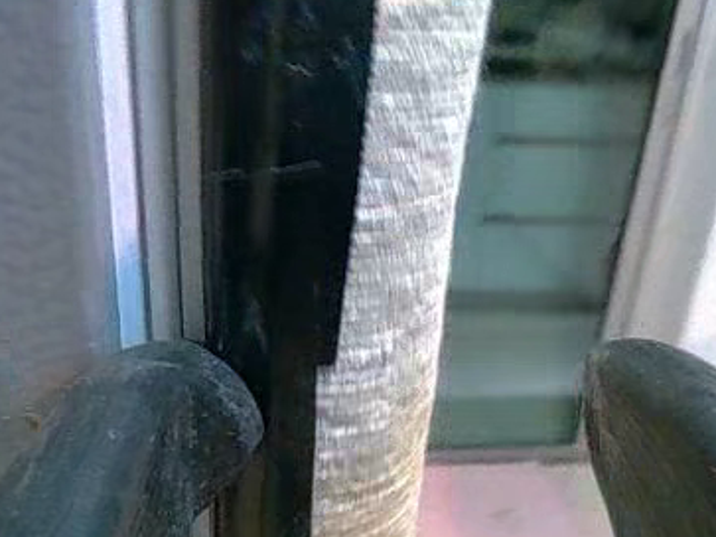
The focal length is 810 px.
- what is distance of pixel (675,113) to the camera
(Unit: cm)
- 106 centimetres
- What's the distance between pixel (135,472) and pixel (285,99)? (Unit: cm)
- 4 centimetres
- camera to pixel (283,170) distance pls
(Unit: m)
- 0.08 metres
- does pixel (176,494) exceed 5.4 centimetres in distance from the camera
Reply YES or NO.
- YES
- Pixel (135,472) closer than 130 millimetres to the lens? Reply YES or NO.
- YES
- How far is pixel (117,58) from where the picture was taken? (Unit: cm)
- 8 centimetres
